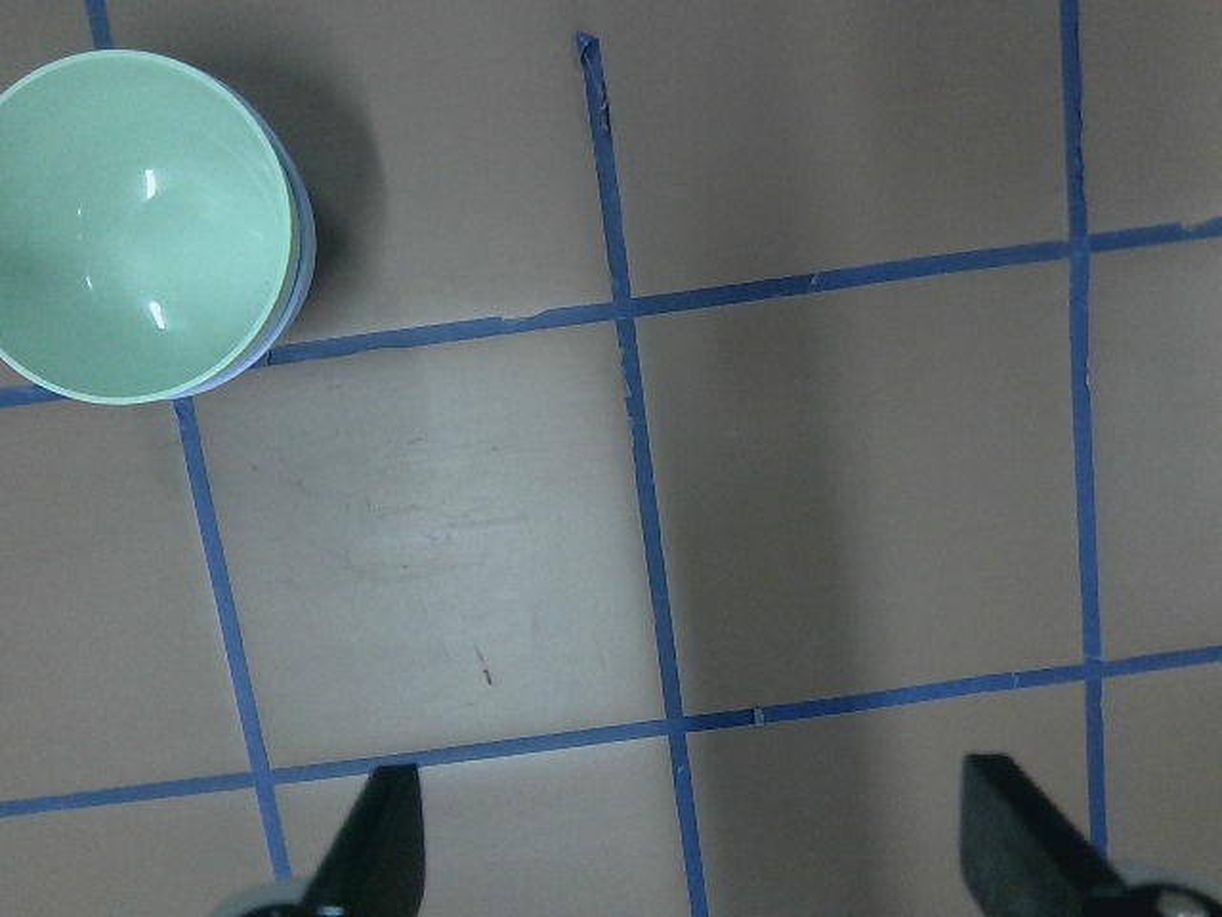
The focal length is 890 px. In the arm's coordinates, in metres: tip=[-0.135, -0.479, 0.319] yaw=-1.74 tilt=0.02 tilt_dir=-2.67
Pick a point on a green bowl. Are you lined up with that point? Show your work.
Green bowl: at (149, 214)
Going straight down, the gripper lands at: (635, 488)
Offset right in the picture ≈ -0.242 m
Offset up in the picture ≈ 0.147 m
Picture right, in the arm's axes = (cos(yaw), sin(yaw)) = (cos(-1.74), sin(-1.74)) = (-0.168, -0.986)
Picture up, in the arm's axes = (-sin(yaw), cos(yaw)) = (0.986, -0.168)
Move = offset right × picture right + offset up × picture up = -0.242 × (-0.168, -0.986) + 0.147 × (0.986, -0.168) = (0.186, 0.214) m
Target = tip + move = (-0.135, -0.479) + (0.186, 0.214) = (0.051, -0.265) m
Distance to move = √(0.186² + 0.214²) = 0.284 m
Lined up (within 0.02 m)? 0.284 ≥ 0.02, so no
